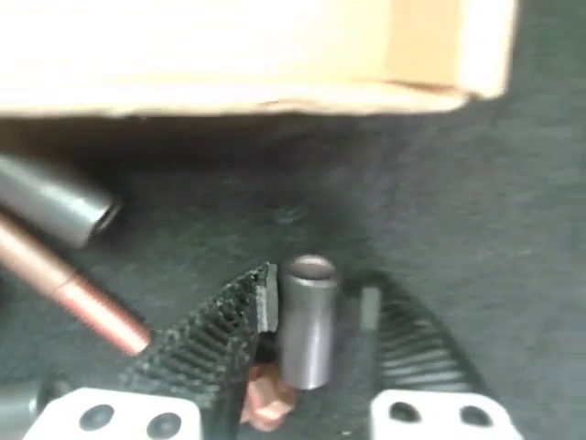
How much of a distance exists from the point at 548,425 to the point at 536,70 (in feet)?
0.354

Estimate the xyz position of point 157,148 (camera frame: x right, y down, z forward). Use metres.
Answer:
(-0.035, -0.017, 0.112)

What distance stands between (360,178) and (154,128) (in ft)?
0.183

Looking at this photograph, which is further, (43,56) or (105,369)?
(105,369)

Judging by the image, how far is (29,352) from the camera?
0.447ft

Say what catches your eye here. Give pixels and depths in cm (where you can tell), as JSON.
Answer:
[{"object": "box wall", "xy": [257, 96]}, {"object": "upright grey sleeve", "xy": [307, 321], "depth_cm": 11.2}, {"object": "bolt", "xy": [74, 291], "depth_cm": 11.5}]

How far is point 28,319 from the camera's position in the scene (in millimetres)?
132

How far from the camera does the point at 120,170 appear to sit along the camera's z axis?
4.52 inches

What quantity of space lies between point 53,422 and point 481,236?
0.340 ft

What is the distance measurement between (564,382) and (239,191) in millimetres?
112

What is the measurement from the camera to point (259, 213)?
11.6 centimetres

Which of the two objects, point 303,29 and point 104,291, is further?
point 104,291

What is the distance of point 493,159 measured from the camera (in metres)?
0.103

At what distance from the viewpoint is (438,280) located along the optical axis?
4.60 inches

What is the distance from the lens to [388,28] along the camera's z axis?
97 millimetres

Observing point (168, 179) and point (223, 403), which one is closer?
point (223, 403)

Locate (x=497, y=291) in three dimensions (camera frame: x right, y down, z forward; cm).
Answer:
(5.8, 2.1, 11.5)

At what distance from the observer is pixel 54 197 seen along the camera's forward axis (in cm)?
9.8
